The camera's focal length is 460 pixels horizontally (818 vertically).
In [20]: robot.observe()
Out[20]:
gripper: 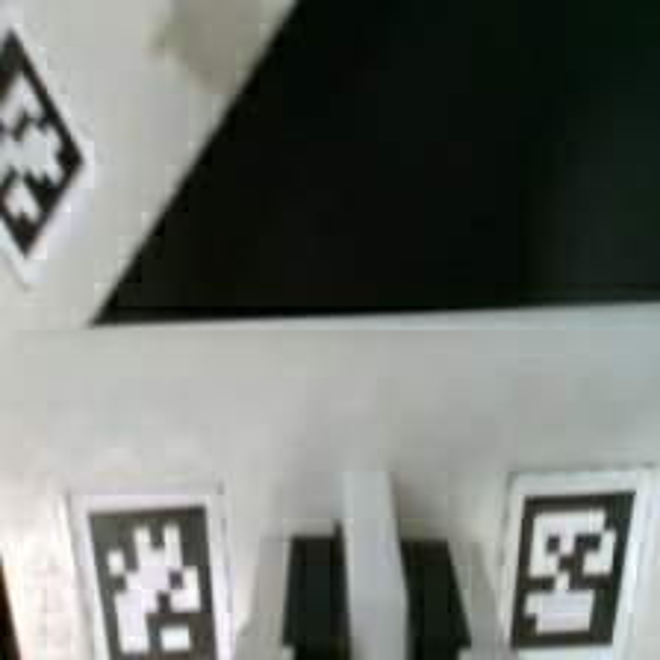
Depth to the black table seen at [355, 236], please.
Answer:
roughly 11.9 cm
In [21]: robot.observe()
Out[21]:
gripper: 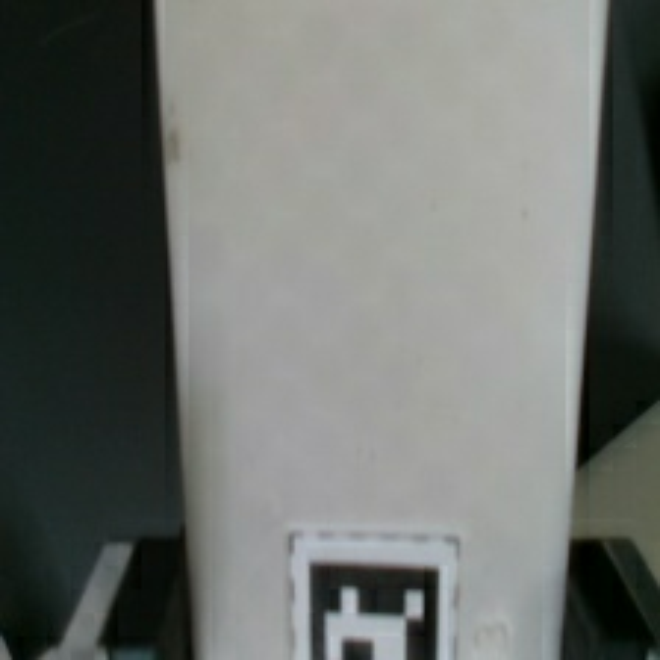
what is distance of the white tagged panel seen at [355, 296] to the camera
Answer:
roughly 6.7 cm
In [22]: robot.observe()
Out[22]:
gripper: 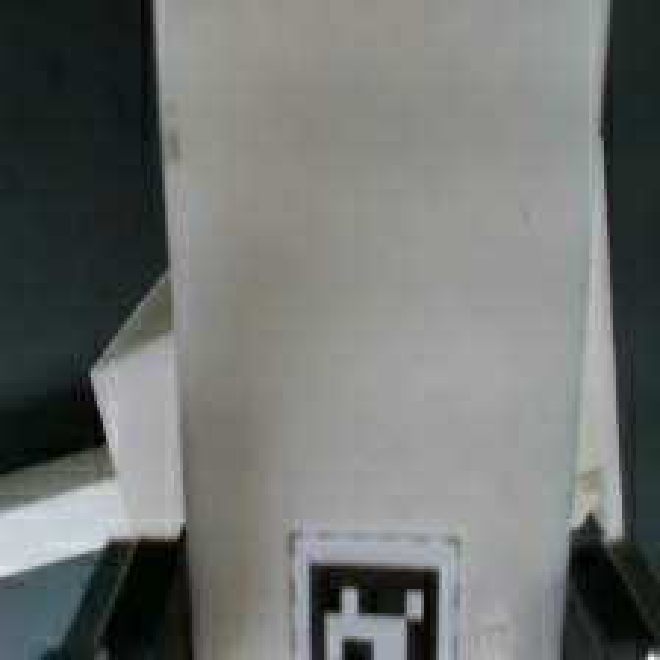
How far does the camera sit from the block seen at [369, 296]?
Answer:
roughly 6.7 cm
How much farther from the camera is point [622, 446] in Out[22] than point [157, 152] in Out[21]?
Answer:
5.8 cm
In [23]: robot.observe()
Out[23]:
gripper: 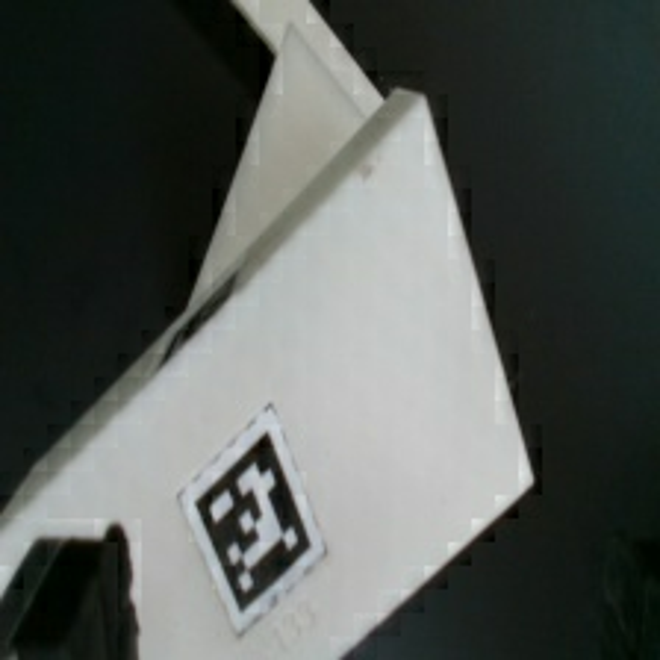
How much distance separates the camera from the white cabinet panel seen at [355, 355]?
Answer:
roughly 10.3 cm
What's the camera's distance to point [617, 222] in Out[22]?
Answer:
roughly 23.9 cm
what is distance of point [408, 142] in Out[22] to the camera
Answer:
roughly 6.4 cm
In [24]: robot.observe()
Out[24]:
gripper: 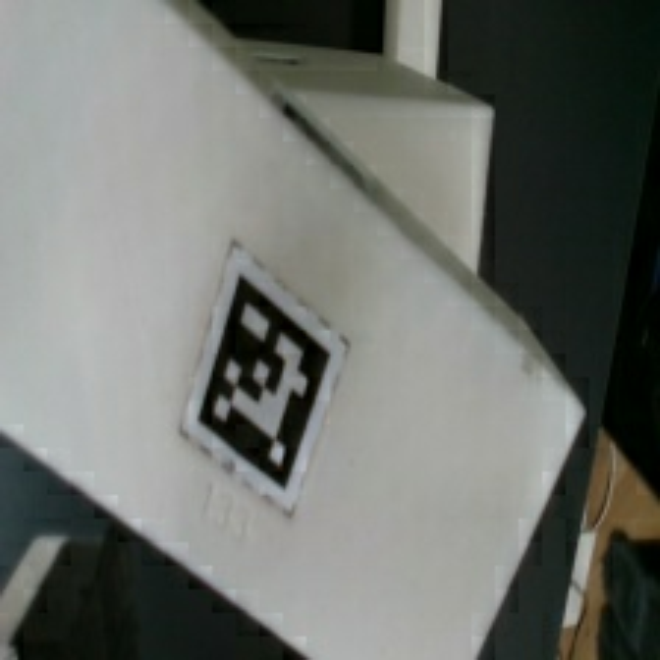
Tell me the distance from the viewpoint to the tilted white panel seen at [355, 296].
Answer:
roughly 9.0 cm
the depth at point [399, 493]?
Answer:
roughly 9.8 cm
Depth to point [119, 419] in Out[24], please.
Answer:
roughly 9.2 cm
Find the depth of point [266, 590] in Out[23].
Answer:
roughly 11.1 cm
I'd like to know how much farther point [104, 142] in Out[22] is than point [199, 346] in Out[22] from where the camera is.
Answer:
roughly 16.3 cm
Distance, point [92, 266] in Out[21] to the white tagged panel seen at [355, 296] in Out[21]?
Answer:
roughly 17.6 cm
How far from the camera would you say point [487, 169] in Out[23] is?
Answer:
roughly 28.4 cm
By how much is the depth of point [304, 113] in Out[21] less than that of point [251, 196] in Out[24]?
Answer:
2.1 cm
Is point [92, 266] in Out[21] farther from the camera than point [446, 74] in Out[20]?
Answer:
yes
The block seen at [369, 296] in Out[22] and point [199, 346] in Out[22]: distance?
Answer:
roughly 2.6 cm
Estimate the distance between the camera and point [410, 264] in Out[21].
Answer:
roughly 6.6 cm
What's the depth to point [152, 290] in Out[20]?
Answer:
roughly 11.9 cm
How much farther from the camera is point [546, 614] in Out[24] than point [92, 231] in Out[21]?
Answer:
15.2 cm
